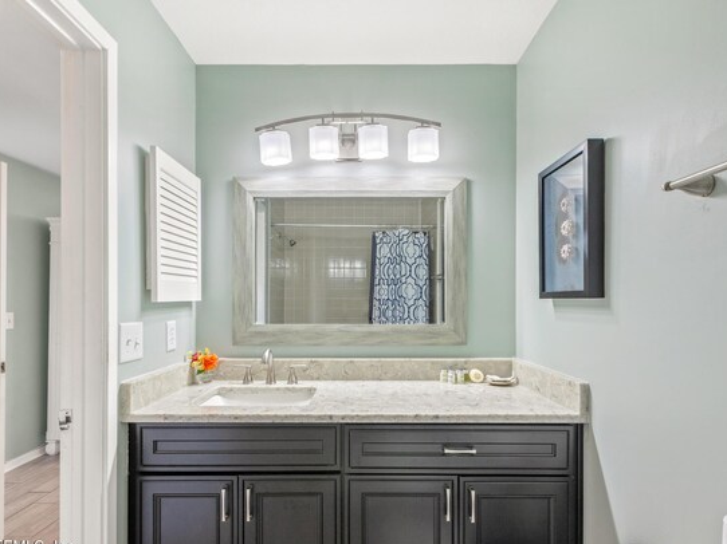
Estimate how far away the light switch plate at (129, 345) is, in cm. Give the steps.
Edges: (131, 321), (131, 361)
Actual span: about 14.0 cm
Apparent span = 361 - 321 = 40 px
Focal length: about 470 px
Distance from the camera = focal length * actual span / apparent span = 470 * 14.0 / 40 = 164.5 cm
